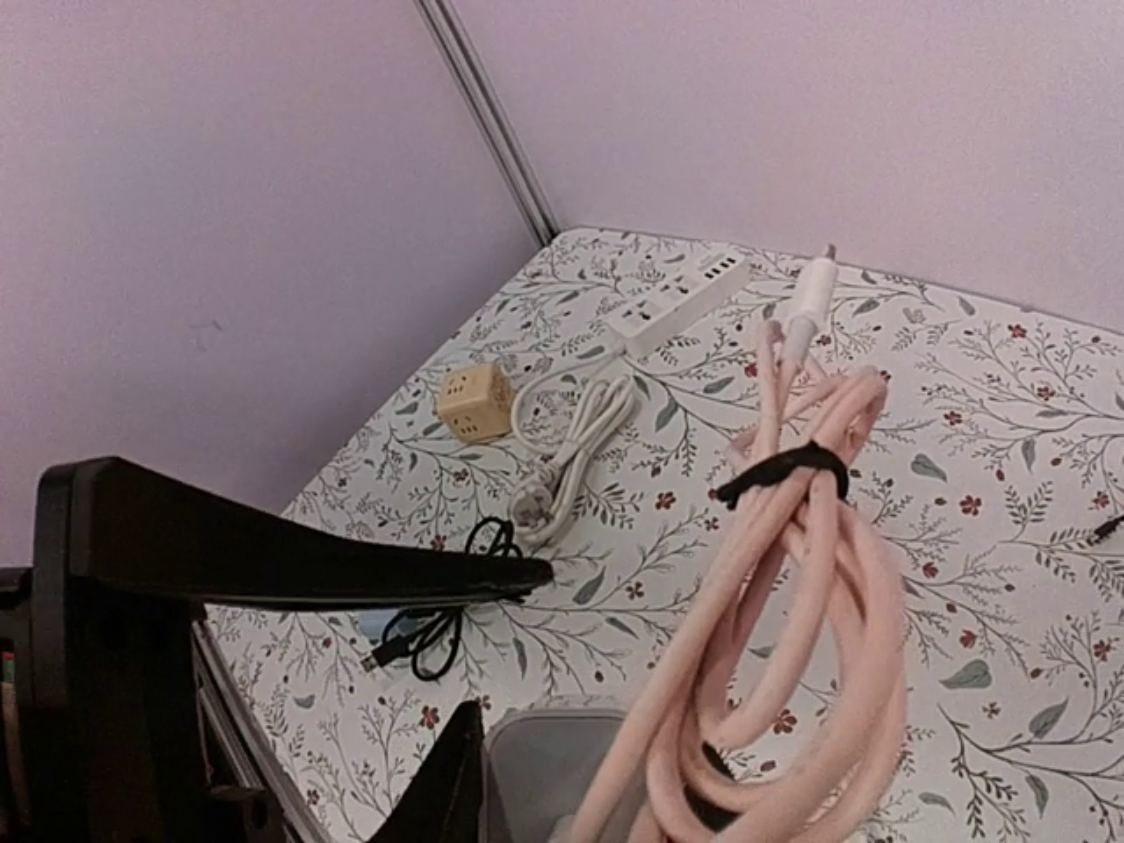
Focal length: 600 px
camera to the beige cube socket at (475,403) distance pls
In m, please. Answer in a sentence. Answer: From the viewpoint of this photo, the beige cube socket at (475,403) is 0.553 m away.
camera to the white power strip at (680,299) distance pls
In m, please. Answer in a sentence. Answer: From the viewpoint of this photo, the white power strip at (680,299) is 0.581 m away.
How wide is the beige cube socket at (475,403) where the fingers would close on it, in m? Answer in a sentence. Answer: From the image, the width of the beige cube socket at (475,403) is estimated at 0.070 m.
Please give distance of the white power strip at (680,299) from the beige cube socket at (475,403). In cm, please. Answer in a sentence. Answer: distance from the white power strip at (680,299) to the beige cube socket at (475,403) is roughly 22.6 cm
